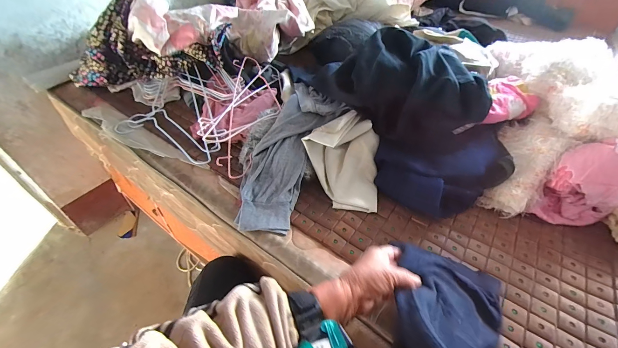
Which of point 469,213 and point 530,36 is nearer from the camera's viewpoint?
point 469,213

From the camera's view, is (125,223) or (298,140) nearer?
(298,140)

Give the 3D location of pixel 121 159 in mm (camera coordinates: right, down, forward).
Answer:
(-536, -41, 811)

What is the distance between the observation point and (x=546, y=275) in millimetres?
497

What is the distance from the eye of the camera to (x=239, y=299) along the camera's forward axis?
1.040 ft

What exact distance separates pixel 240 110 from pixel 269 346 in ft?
1.919

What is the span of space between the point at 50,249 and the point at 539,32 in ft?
7.690

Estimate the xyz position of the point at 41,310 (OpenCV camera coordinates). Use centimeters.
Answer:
(-89.3, 45.6, 94.6)

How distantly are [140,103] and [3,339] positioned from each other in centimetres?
85.1

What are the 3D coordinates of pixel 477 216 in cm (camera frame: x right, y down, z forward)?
(35.2, 8.8, 59.0)

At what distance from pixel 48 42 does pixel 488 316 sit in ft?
4.146

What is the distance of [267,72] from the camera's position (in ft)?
2.928

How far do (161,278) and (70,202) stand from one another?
454 mm

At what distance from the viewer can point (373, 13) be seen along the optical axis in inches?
45.01

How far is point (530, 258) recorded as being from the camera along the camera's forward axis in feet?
1.706

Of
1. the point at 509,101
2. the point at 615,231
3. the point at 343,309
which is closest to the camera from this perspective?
the point at 343,309

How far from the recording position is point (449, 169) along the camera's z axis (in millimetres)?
596

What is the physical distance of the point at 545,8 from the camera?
1422 millimetres

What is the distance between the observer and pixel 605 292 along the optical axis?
1.558 feet

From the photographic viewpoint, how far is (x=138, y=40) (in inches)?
30.46

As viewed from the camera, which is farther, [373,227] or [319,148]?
[319,148]

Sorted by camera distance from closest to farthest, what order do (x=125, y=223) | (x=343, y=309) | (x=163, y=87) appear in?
(x=343, y=309) < (x=163, y=87) < (x=125, y=223)

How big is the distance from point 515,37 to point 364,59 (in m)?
1.170
